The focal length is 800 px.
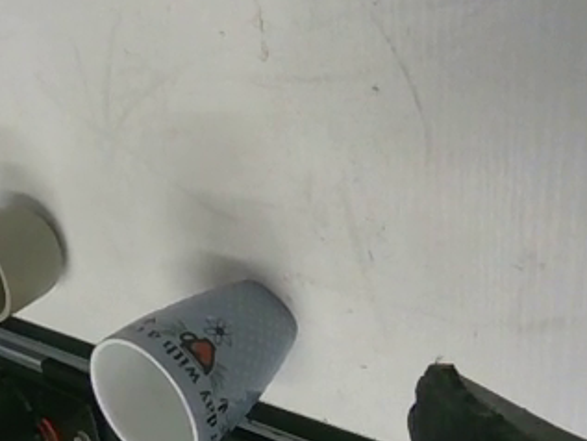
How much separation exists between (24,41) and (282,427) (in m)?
0.264

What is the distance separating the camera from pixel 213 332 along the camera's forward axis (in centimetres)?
35.2

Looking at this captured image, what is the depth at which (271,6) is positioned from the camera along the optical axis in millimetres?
342

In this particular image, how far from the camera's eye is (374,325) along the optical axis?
0.369m

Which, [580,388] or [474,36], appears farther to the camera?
[580,388]

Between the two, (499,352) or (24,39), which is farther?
(24,39)

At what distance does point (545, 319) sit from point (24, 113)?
320mm

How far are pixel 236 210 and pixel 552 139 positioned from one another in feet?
0.520

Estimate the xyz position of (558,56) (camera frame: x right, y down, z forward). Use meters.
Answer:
(0.086, -0.053, 0.283)

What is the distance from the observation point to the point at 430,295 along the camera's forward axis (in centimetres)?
34.6

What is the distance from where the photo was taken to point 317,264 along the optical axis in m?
0.376

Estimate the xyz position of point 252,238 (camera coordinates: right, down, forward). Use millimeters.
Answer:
(-21, 9, 396)

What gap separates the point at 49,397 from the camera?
57.9cm

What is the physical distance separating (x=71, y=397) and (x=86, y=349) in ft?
0.153

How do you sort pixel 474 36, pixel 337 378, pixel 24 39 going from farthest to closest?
pixel 24 39
pixel 337 378
pixel 474 36

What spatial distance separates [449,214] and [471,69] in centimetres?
5.7

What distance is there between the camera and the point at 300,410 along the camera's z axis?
41.9 cm

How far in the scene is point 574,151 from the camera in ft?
0.950

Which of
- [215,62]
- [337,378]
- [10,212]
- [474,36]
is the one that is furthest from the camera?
[10,212]

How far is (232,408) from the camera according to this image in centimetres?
34.9

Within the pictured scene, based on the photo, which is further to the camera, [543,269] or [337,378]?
[337,378]

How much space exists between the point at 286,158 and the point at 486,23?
10.8 cm

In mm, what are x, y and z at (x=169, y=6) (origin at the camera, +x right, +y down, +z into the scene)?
(-59, -99, 375)
